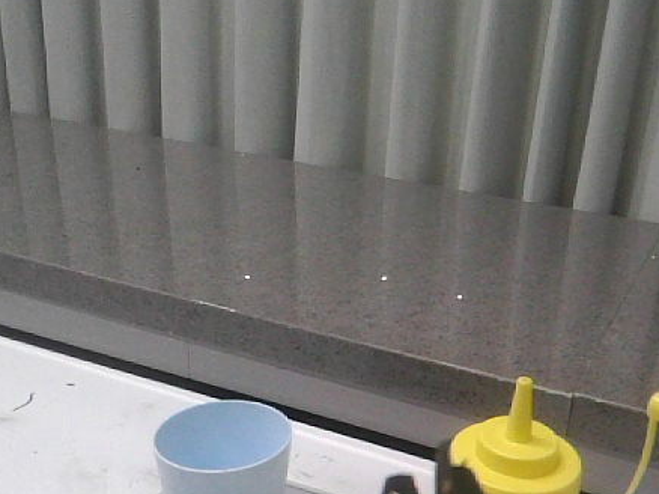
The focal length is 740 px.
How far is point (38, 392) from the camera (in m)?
0.690
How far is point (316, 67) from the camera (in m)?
1.248
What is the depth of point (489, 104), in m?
1.164
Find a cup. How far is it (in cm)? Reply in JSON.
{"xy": [220, 449], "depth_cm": 44.5}
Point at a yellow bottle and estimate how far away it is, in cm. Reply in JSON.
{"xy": [528, 470], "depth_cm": 32.5}
